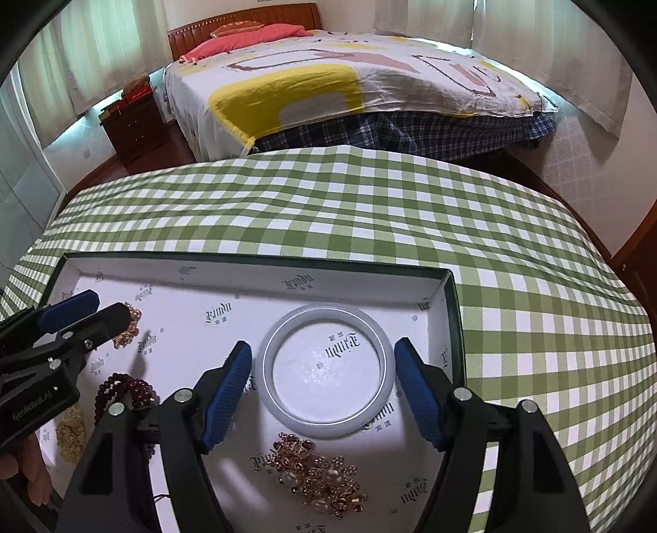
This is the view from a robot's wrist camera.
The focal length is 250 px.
Range to the gold pearl brooch @ [320, 480] in cm? Format: JSON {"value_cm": 8.3}
Say the depth of the green checked tablecloth @ [369, 213]. Measure in cm. Format: JSON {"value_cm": 20.3}
Give an estimate of the distance between the gold pearl brooch @ [320, 480] and the green checked tablecloth @ [369, 213]. Measure in cm. Format: JSON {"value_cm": 19.1}
